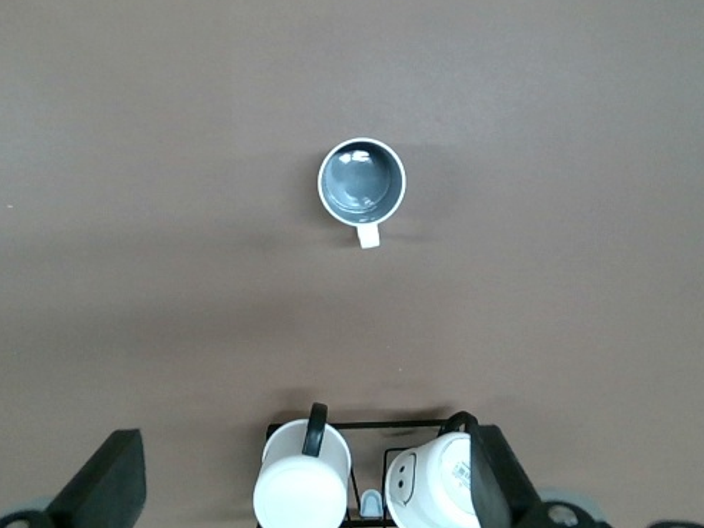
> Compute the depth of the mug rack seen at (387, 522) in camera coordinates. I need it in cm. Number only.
58.9
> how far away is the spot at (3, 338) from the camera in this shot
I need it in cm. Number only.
63.9
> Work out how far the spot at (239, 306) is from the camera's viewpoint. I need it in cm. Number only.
63.7
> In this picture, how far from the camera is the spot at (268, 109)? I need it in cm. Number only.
59.3
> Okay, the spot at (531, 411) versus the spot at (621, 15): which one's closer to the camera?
spot at (621, 15)
